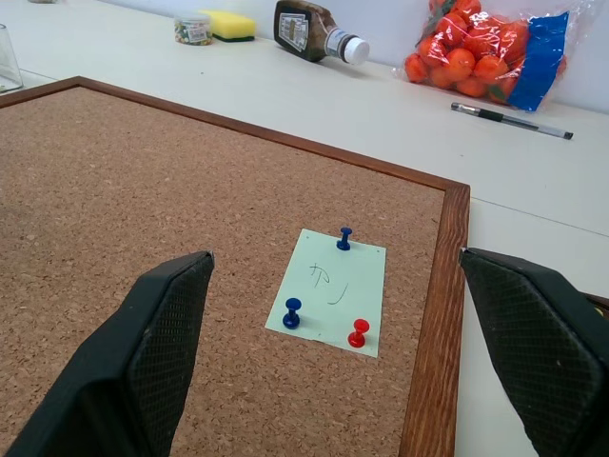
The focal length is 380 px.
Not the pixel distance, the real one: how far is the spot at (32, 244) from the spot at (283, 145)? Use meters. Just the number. 0.197
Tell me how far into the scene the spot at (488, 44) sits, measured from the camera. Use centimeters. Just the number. 53.7
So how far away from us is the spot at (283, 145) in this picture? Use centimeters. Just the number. 32.1
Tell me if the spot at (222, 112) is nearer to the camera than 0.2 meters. No
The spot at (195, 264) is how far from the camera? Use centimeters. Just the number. 8.7
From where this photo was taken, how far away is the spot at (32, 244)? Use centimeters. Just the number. 19.0
